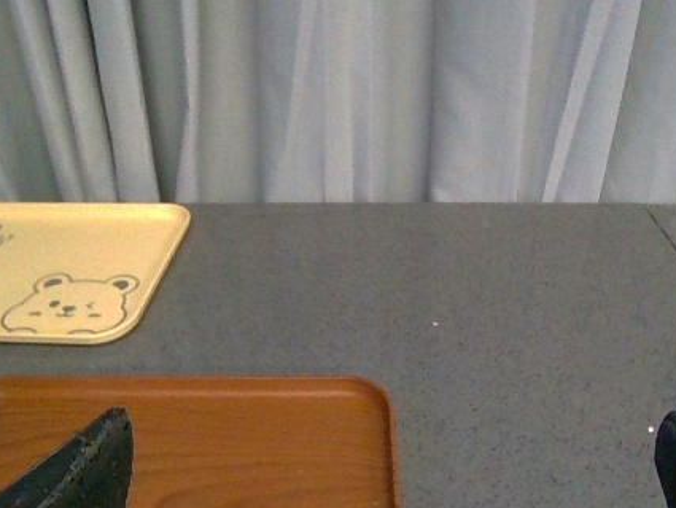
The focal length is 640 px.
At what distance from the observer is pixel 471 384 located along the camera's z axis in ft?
1.484

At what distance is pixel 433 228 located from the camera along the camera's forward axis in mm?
656

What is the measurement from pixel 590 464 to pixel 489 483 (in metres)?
0.068

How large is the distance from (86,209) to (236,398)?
360 millimetres

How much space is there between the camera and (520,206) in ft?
2.277

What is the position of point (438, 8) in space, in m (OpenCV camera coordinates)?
(0.094, -0.228, 0.600)

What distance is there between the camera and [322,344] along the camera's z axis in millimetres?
495

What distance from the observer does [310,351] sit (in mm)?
488

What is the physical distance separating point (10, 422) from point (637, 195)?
0.627 metres

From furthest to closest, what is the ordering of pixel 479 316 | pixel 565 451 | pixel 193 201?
1. pixel 193 201
2. pixel 479 316
3. pixel 565 451

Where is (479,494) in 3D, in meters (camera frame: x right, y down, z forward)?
(0.085, 0.144, 0.370)

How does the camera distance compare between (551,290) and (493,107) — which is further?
(493,107)

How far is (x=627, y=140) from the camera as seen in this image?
0.648 metres

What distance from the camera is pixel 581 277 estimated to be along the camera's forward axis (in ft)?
1.870

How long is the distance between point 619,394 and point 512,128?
294mm

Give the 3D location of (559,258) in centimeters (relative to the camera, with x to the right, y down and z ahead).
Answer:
(20.9, 0.5, 59.8)

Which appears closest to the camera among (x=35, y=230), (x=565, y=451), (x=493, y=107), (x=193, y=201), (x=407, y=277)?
(x=565, y=451)

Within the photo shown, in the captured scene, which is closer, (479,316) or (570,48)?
(479,316)

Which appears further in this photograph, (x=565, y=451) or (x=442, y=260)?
(x=442, y=260)

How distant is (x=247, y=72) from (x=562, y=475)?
47.3 cm

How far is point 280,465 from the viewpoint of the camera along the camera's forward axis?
0.390m

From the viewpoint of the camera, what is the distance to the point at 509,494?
37.0cm

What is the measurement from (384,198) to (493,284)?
0.196m
